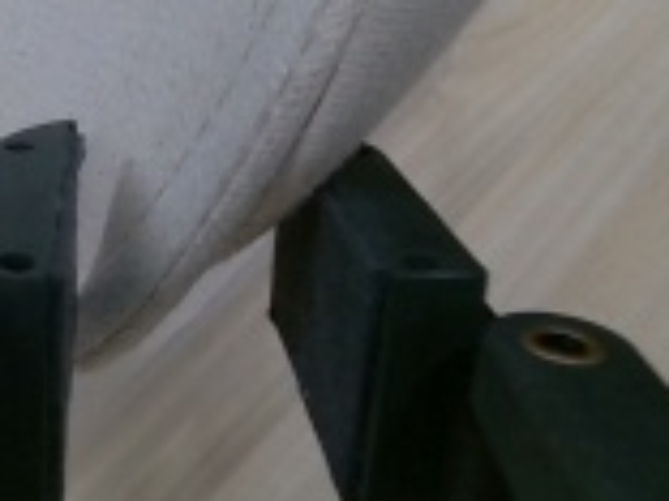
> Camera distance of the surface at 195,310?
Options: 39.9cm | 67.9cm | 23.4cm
23.4cm
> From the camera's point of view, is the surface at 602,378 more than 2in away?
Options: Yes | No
Yes
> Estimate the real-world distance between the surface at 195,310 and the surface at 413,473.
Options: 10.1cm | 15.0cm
15.0cm
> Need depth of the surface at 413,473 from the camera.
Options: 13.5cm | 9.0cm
9.0cm
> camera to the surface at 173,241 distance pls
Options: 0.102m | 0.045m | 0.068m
0.102m
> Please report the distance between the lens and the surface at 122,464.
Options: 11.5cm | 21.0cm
21.0cm
